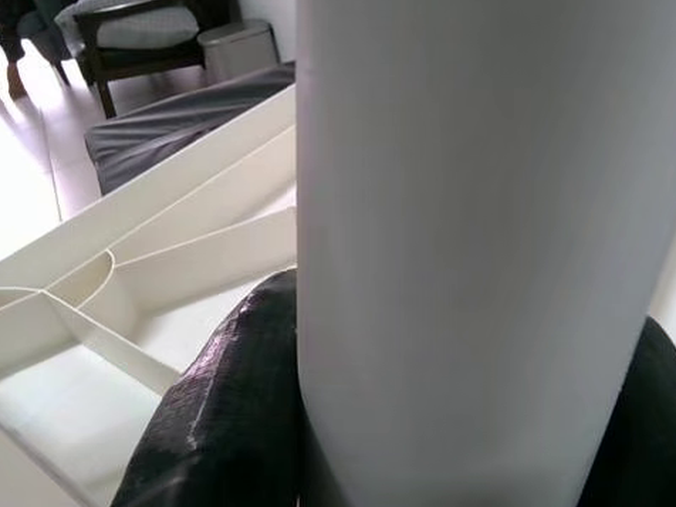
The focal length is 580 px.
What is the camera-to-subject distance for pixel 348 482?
6.2 centimetres

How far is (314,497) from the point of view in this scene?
0.067 m

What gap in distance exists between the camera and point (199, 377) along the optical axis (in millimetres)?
63

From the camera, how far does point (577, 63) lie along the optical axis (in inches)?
1.96

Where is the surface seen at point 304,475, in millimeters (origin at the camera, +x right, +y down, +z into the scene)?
(-4, 26, 67)

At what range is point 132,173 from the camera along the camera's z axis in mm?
506

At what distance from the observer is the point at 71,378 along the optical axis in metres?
0.243

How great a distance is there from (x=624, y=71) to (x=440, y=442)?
0.039 meters

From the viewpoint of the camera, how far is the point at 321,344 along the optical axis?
0.060m

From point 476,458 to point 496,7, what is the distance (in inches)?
1.67

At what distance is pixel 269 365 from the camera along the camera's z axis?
65 mm

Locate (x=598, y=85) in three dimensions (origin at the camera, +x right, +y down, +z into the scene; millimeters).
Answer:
(24, -15, 51)

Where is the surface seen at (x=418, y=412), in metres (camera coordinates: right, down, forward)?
(0.008, 0.015, 0.055)

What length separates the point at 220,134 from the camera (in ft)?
1.401

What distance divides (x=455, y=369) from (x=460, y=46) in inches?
1.18

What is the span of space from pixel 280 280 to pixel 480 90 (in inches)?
1.50
